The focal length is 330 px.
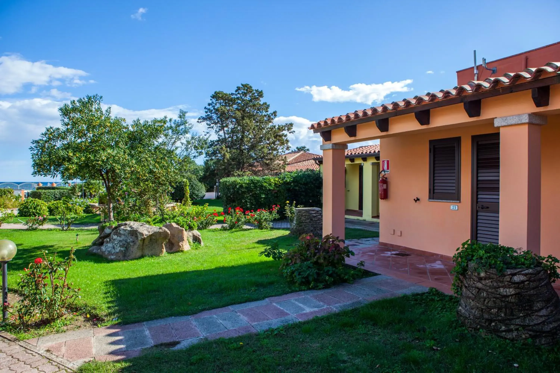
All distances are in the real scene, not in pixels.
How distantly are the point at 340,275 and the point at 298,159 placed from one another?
34.2m

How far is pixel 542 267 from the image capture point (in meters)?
3.41

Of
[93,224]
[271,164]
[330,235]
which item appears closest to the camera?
[330,235]

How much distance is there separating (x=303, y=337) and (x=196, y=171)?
1270 inches

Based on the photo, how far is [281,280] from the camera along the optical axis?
584cm

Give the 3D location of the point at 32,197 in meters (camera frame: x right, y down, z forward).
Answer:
(-19.81, 0.84, 26.48)

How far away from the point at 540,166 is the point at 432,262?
3.19m

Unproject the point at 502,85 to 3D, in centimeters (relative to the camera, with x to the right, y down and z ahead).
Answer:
(278, -126, 414)

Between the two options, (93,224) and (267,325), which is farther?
(93,224)

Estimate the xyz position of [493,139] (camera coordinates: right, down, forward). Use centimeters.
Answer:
(407, -89, 629)

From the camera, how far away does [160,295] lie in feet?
16.8

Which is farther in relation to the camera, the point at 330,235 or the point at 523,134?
the point at 330,235

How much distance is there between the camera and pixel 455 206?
6977 millimetres

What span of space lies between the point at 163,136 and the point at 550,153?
9.85 meters

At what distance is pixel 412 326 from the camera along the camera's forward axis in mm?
3773

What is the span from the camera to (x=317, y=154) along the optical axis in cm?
4094

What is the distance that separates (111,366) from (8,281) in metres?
4.85

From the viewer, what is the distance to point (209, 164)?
3359 centimetres

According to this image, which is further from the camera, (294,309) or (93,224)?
(93,224)

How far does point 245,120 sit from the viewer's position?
33000mm

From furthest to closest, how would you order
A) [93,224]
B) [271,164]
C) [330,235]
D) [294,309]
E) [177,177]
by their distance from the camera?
[271,164], [93,224], [177,177], [330,235], [294,309]

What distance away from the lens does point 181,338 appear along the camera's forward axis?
11.9ft

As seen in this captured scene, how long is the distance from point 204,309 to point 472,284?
130 inches
